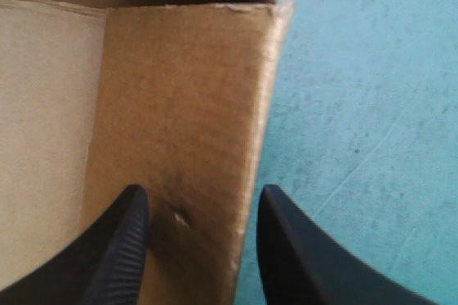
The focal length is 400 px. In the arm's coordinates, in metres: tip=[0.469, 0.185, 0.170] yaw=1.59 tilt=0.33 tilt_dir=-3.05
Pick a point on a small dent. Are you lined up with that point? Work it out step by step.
Small dent: at (179, 218)
Spot straight below the gripper: (200, 214)
Offset right in the picture ≈ -0.006 m
Offset up in the picture ≈ 0.001 m
Picture right, in the arm's axes = (cos(yaw), sin(yaw)) = (cos(1.59), sin(1.59)) = (-0.019, 1.000)
Picture up, in the arm's axes = (-sin(yaw), cos(yaw)) = (-1.000, -0.019)
Move = offset right × picture right + offset up × picture up = -0.006 × (-0.019, 1.000) + 0.001 × (-1.000, -0.019) = (-0.001, -0.006) m
Goal = tip + move = (0.469, 0.185) + (-0.001, -0.006) = (0.468, 0.179) m
Length of the move = √((-0.001)² + (-0.006)²) = 0.006 m
Lined up (within 0.02 m)? 0.006 < 0.02, so yes
